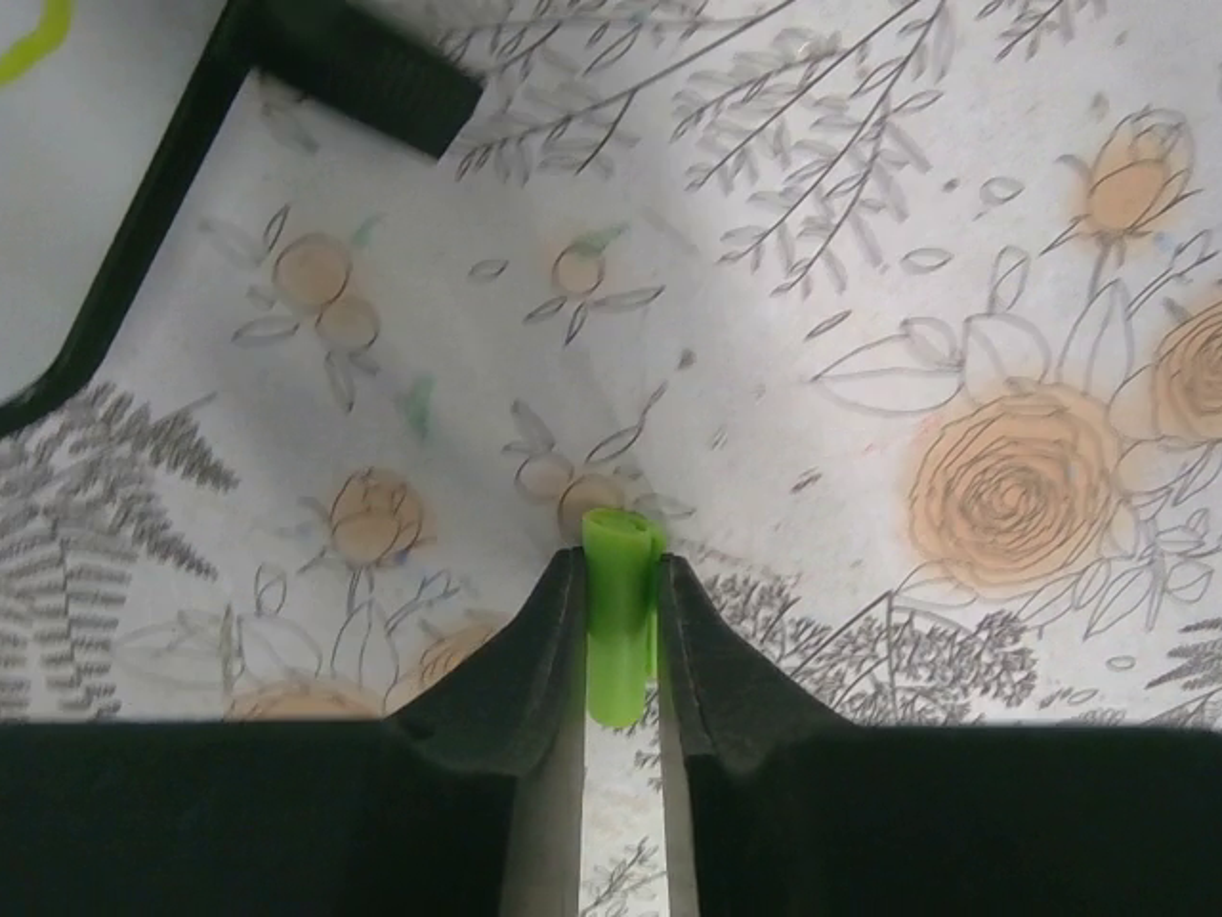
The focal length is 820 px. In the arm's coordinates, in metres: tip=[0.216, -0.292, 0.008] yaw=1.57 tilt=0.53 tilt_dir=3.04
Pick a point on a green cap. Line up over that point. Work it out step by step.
Green cap: at (621, 535)
Spot straight below the gripper: (627, 562)
Gap right in the picture: about -0.001 m
Gap up in the picture: about 0.008 m
Picture right, in the arm's axes = (cos(yaw), sin(yaw)) = (cos(1.57), sin(1.57)) = (0.001, 1.000)
Picture up, in the arm's axes = (-sin(yaw), cos(yaw)) = (-1.000, 0.001)
Move = gap right * picture right + gap up * picture up = -0.001 * (0.001, 1.000) + 0.008 * (-1.000, 0.001) = (-0.008, -0.001) m
Target = tip + move = (0.216, -0.292) + (-0.008, -0.001) = (0.208, -0.293) m
Length of the move = sqrt((-0.008)^2 + (-0.001)^2) = 0.008 m
Lined up before the move (within 0.02 m)? 0.008 < 0.02, so yes
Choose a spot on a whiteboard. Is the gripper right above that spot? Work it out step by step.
Whiteboard: at (2, 100)
Spot straight below the gripper: (627, 562)
Gap right in the picture: about -0.069 m
Gap up in the picture: about 0.076 m
Picture right, in the arm's axes = (cos(yaw), sin(yaw)) = (cos(1.57), sin(1.57)) = (0.001, 1.000)
Picture up, in the arm's axes = (-sin(yaw), cos(yaw)) = (-1.000, 0.001)
Move = gap right * picture right + gap up * picture up = -0.069 * (0.001, 1.000) + 0.076 * (-1.000, 0.001) = (-0.076, -0.069) m
Target = tip + move = (0.216, -0.292) + (-0.076, -0.069) = (0.140, -0.361) m
Length of the move = sqrt((-0.076)^2 + (-0.069)^2) = 0.103 m
Lined up (within 0.02 m)? 0.103 >= 0.02, so no
